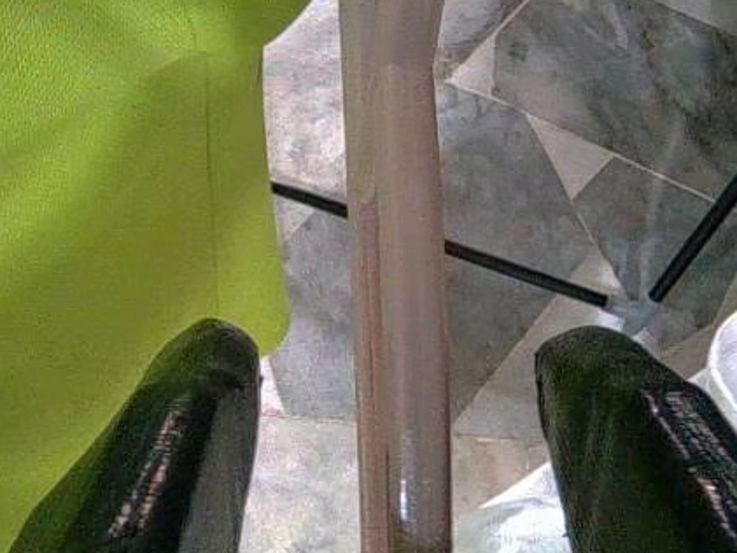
<question>Which of point (396,0) and point (203,422) is the camera farther from? Reply in plain English.</question>
<answer>Between point (396,0) and point (203,422), the one lying at greater depth is point (396,0).</answer>
<question>Which of point (407,226) and point (639,328) is the camera farther from? Reply in plain English.</question>
<answer>Between point (407,226) and point (639,328), the one lying at greater depth is point (639,328).</answer>
<question>Which of point (237,343) and point (529,34) is the camera farther from? Reply in plain English.</question>
<answer>Between point (237,343) and point (529,34), the one lying at greater depth is point (529,34).</answer>
<question>what is distance of point (729,287) to the camera
Report lengths in metres. Reply in plain English.</question>
<answer>The distance from the camera to point (729,287) comes out to 0.881 meters.</answer>
